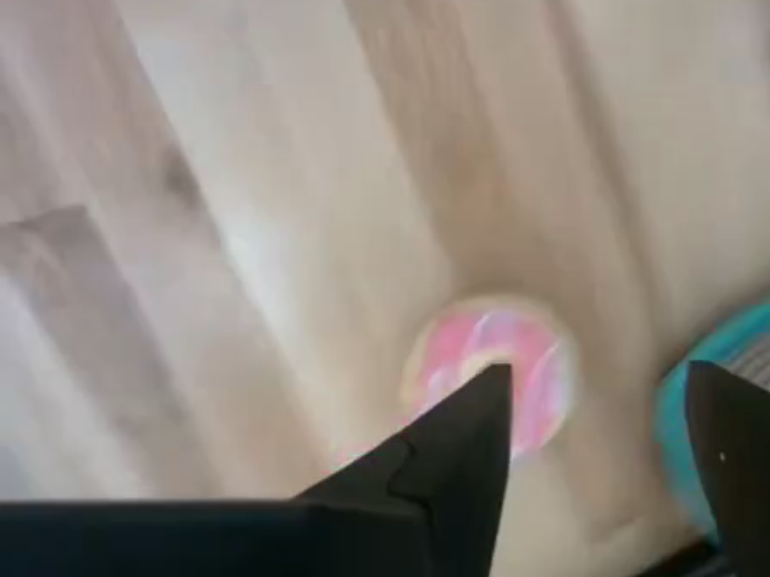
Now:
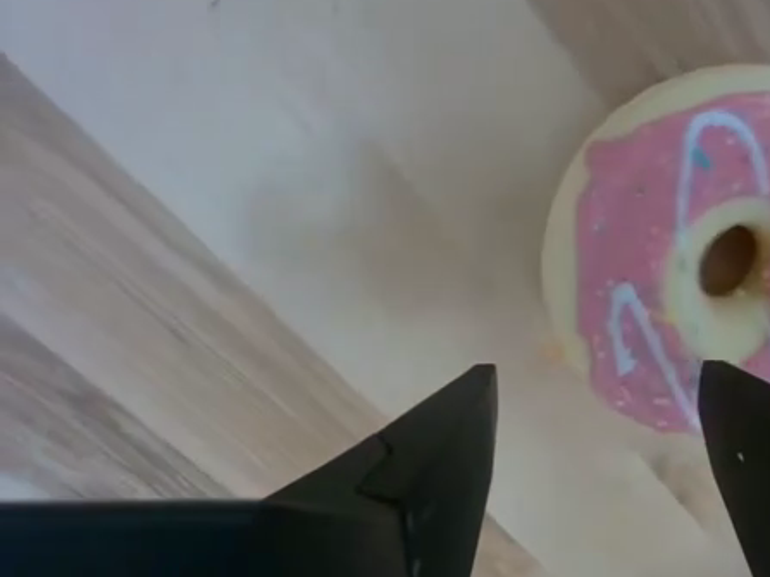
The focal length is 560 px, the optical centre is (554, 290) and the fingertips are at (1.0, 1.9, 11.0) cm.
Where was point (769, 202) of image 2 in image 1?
[508, 352]
